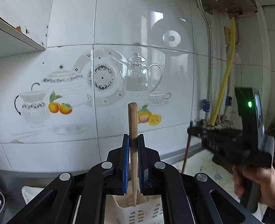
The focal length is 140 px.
The surface at (148, 42) and the white slotted utensil holder seen at (137, 218) sit about 18.1 inches from each other.
The distance between the lens and the white slotted utensil holder seen at (137, 218) is 10.0 inches.
In this photo, of the surface at (166, 145) and the surface at (117, 139), the more distant one is the surface at (166, 145).
Looking through the camera, the surface at (152, 129) is about 16.8 inches away.
Of the surface at (148, 42) and the surface at (158, 112), the one farther from the camera is the surface at (158, 112).
